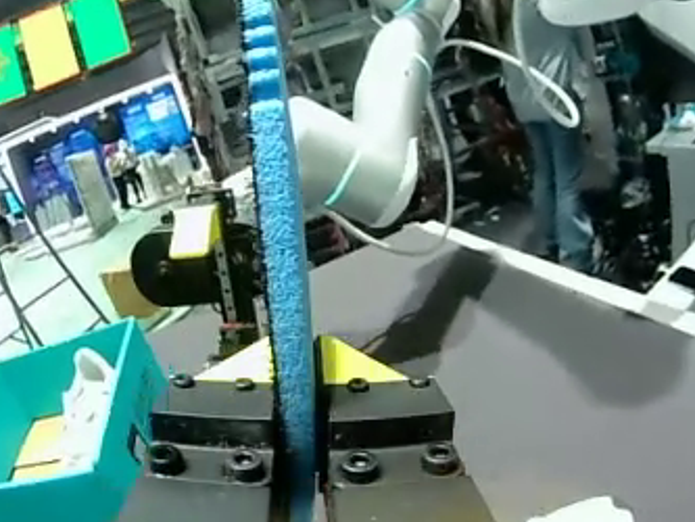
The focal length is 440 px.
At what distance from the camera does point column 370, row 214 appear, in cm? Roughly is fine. 50
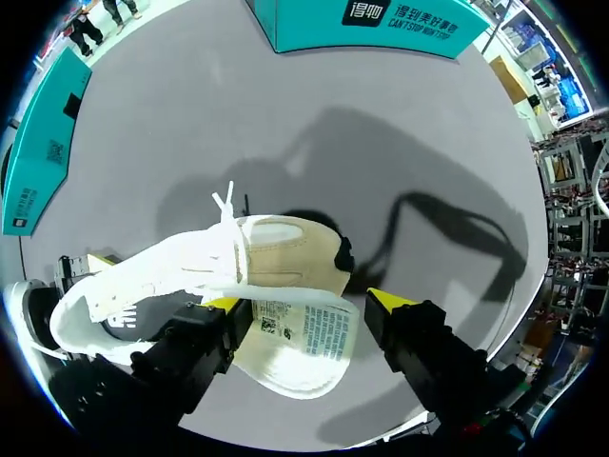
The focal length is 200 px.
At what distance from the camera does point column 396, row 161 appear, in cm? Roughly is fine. 20
